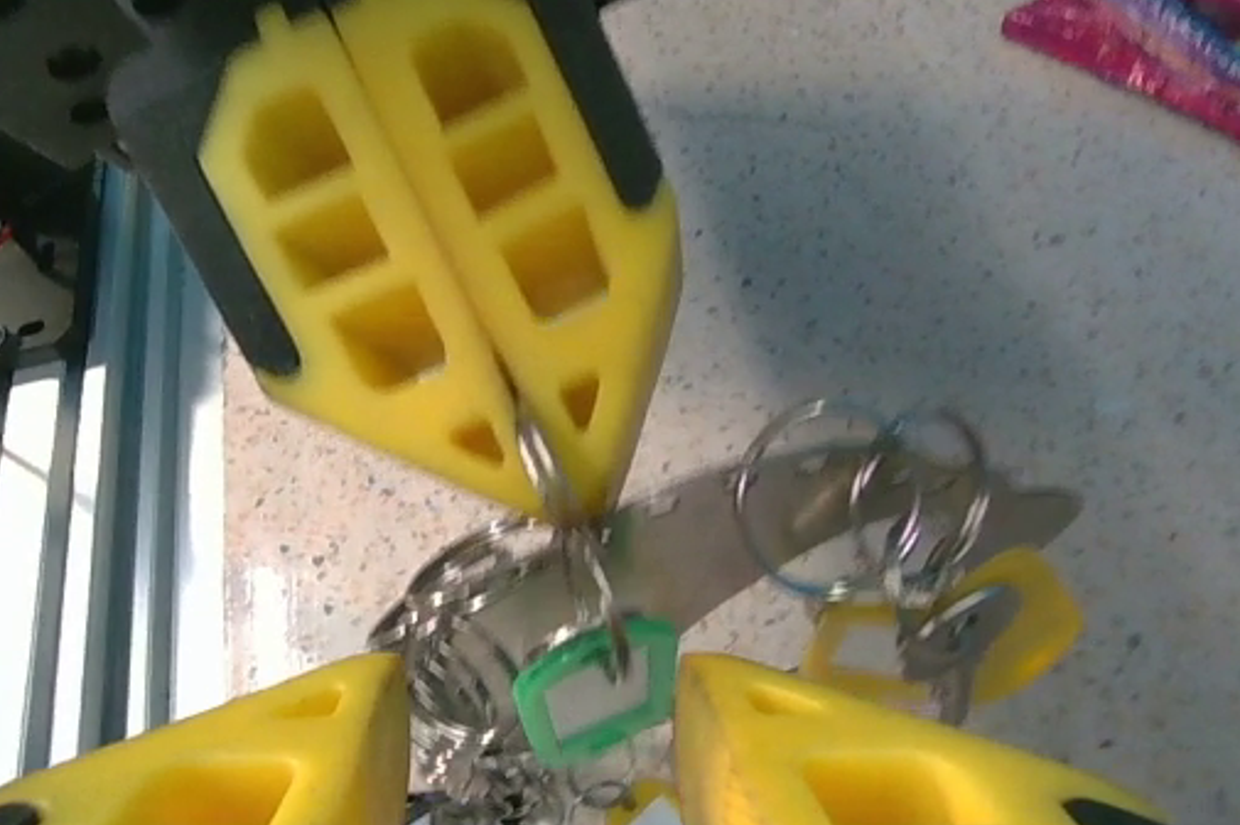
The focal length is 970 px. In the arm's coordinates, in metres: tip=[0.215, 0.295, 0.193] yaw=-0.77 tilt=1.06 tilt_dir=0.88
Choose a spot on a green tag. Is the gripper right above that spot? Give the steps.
Green tag: at (575, 710)
Spot straight below the gripper: (570, 754)
Gap right in the image ≈ 0.001 m
Gap up in the image ≈ 0.005 m
Image right, in the arm's axes = (cos(yaw), sin(yaw)) = (cos(-0.77), sin(-0.77)) = (0.718, -0.696)
Image up, in the arm's axes = (-sin(yaw), cos(yaw)) = (0.696, 0.718)
Move = gap right × image right + gap up × image up = 0.001 × (0.718, -0.696) + 0.005 × (0.696, 0.718) = (0.004, 0.003) m
New position = tip + move = (0.215, 0.295) + (0.004, 0.003) = (0.219, 0.298) m
Length of the move = √(0.004² + 0.003²) = 0.005 m
Lined up (within 0.02 m)? 0.005 < 0.02, so yes
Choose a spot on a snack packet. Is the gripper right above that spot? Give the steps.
Snack packet: at (1187, 11)
Spot straight below the gripper: (570, 754)
Gap right in the image ≈ 0.213 m
Gap up in the image ≈ 0.264 m
Image right, in the arm's axes = (cos(yaw), sin(yaw)) = (cos(-0.77), sin(-0.77)) = (0.718, -0.696)
Image up, in the arm's axes = (-sin(yaw), cos(yaw)) = (0.696, 0.718)
Move = gap right × image right + gap up × image up = 0.213 × (0.718, -0.696) + 0.264 × (0.696, 0.718) = (0.337, 0.041) m
New position = tip + move = (0.215, 0.295) + (0.337, 0.041) = (0.552, 0.336) m
Length of the move = √(0.337² + 0.041²) = 0.339 m
Lined up (within 0.02 m)? 0.339 ≥ 0.02, so no
